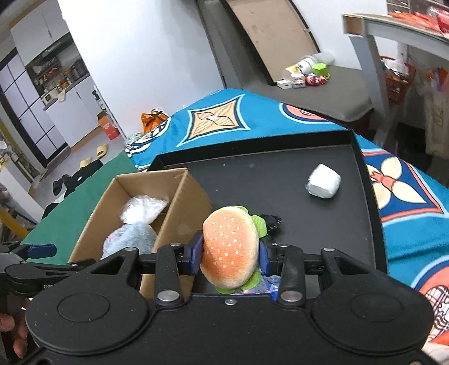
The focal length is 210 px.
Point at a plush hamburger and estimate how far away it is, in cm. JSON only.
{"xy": [229, 232], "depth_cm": 11.7}
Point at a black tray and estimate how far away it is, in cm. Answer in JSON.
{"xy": [262, 175], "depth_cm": 34.3}
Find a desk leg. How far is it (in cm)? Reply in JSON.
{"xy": [365, 47], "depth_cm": 25.2}
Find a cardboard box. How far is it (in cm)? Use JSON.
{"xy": [189, 207], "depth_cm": 24.4}
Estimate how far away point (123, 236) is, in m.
0.241
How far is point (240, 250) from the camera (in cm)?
11.1
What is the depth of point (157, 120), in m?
1.271
